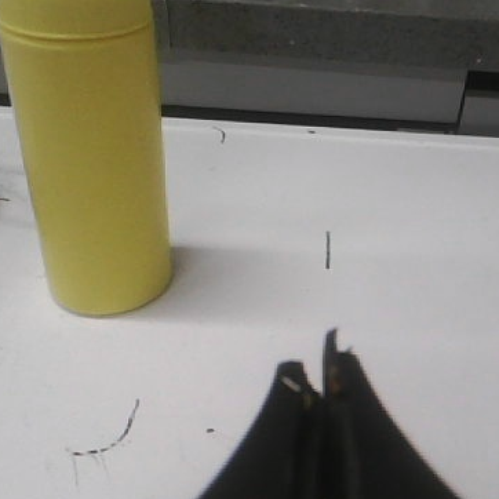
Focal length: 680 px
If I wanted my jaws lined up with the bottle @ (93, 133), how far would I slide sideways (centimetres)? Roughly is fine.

left 9 centimetres

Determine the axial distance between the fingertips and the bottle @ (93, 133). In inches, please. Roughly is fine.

7 inches

